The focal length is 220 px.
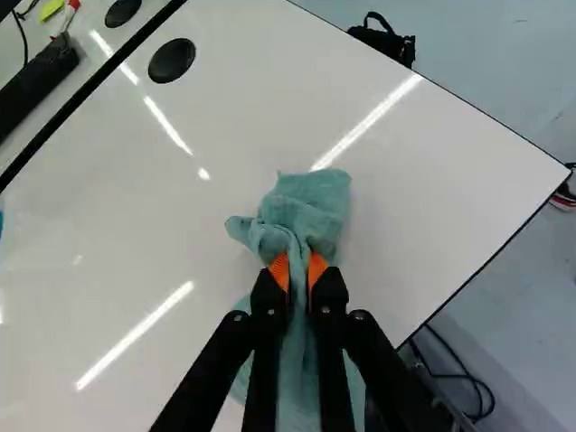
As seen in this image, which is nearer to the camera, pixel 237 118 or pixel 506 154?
pixel 506 154

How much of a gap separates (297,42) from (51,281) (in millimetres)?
486

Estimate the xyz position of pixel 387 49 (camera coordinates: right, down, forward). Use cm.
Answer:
(42.9, -71.7, 92.7)

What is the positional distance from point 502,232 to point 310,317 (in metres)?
0.20

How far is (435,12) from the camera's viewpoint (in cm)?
117.0

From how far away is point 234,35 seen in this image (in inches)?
13.60

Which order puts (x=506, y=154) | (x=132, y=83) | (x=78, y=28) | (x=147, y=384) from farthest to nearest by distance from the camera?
(x=78, y=28), (x=132, y=83), (x=147, y=384), (x=506, y=154)

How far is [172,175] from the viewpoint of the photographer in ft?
1.00

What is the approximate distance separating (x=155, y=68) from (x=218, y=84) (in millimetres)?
134

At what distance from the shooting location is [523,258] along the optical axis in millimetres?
778

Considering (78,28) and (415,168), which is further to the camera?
(78,28)

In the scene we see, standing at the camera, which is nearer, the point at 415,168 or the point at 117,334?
the point at 415,168

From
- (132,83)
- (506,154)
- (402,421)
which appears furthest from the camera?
(132,83)

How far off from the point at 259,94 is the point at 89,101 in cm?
33.2

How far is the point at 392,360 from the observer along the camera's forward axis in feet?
0.31

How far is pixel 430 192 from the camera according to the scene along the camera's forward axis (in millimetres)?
213

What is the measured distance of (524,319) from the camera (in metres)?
0.73

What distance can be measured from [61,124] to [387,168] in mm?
557

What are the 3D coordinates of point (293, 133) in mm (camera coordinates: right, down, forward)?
(7, -103, 273)

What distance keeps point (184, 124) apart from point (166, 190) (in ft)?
0.33

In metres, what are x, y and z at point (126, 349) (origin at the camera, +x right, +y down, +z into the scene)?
(-0.190, 0.157, 0.253)

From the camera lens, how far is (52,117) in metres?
0.41

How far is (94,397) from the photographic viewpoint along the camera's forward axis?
0.805 feet
